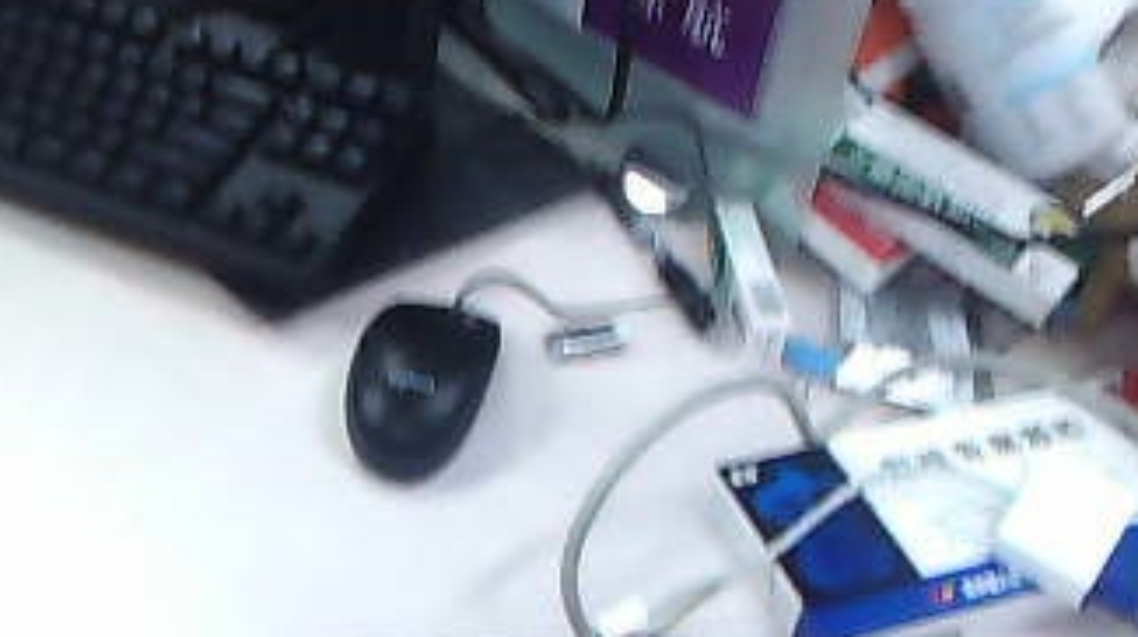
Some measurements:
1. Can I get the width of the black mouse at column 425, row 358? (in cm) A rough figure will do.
6 cm.
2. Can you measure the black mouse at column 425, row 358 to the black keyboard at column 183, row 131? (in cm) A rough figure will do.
19 cm.
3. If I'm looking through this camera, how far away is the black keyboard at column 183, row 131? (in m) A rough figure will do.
0.78 m.
